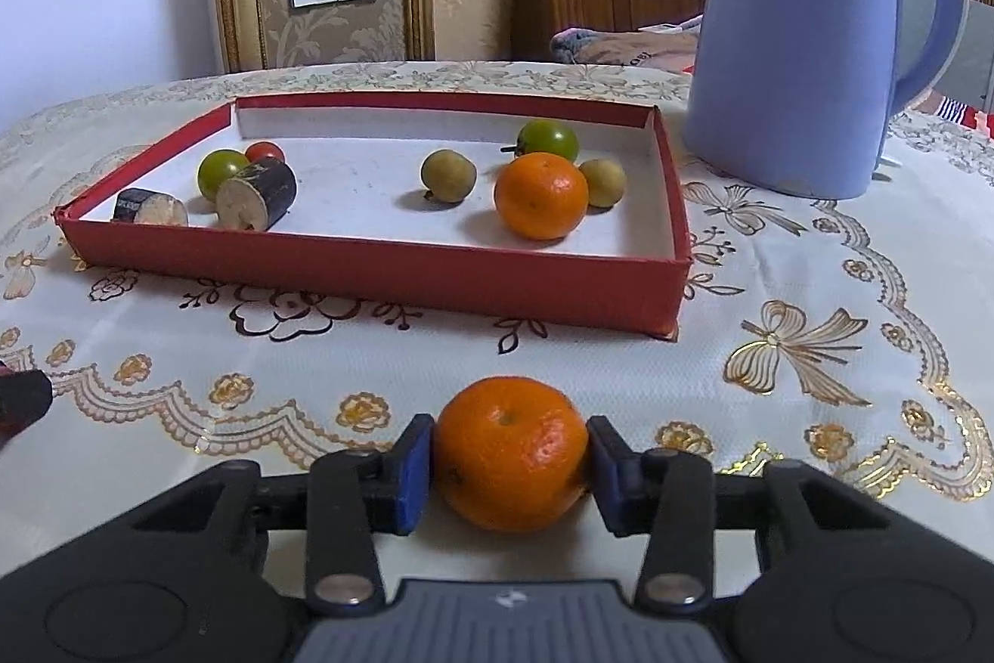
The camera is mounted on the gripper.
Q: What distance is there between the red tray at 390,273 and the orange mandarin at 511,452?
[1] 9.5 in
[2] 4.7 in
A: [2]
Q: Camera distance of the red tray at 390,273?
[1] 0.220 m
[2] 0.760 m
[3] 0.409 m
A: [1]
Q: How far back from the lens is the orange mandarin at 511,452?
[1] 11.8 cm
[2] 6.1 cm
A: [1]
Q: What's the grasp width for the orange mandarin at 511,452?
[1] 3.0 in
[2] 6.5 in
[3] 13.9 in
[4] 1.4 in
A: [4]
